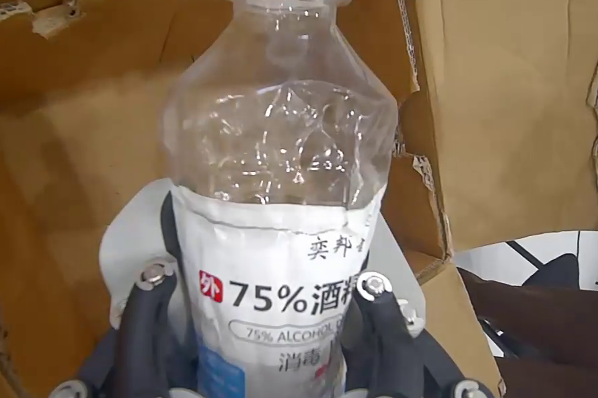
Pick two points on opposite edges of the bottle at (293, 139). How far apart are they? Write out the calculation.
True size ≈ 5.8 cm
Opposite edges: (163, 118), (390, 156)
Size in the image = √((390 − 163)² + (156 − 118)²) = 230 px
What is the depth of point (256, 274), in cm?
7.8
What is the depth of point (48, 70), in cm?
21.5
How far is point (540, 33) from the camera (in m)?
0.211
